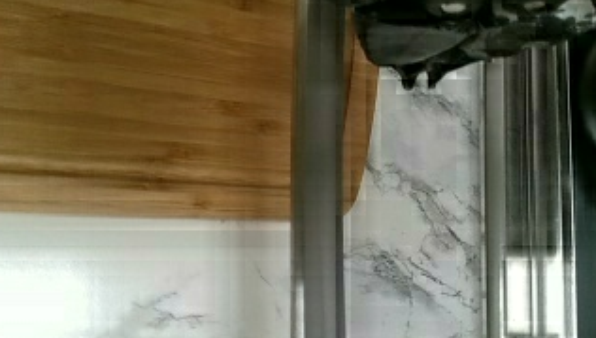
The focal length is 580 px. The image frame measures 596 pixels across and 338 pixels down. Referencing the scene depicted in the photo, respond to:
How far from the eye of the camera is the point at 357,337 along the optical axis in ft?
0.996

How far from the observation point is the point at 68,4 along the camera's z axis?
0.801 ft

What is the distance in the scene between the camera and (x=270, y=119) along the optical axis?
27.6 cm

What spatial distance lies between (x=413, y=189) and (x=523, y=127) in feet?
0.228

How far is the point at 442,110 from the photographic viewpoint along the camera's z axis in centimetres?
34.3

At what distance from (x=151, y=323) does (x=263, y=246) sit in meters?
0.062

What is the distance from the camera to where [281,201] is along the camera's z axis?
275 millimetres

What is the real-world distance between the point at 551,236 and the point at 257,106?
0.170 m

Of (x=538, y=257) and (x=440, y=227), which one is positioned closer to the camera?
(x=538, y=257)

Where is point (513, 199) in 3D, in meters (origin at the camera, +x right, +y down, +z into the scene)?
(0.121, 0.017, 0.322)

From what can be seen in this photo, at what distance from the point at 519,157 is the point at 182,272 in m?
0.192

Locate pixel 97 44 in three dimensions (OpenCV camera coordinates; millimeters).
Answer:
(-83, -52, 247)

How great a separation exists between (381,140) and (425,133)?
1.22 inches

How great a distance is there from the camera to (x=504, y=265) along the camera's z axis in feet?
1.064

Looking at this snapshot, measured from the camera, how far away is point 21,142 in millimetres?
233

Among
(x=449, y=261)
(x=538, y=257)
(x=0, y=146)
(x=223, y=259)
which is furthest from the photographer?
(x=449, y=261)

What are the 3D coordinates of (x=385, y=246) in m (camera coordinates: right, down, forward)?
(0.048, 0.042, 0.317)

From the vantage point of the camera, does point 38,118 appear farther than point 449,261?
No

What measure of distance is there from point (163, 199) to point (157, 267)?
0.035 metres

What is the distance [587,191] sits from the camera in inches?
12.68

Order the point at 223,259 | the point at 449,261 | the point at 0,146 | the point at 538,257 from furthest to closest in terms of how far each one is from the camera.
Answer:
the point at 449,261, the point at 538,257, the point at 223,259, the point at 0,146

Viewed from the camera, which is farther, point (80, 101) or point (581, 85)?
point (581, 85)

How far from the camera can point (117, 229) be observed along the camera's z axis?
0.261 metres
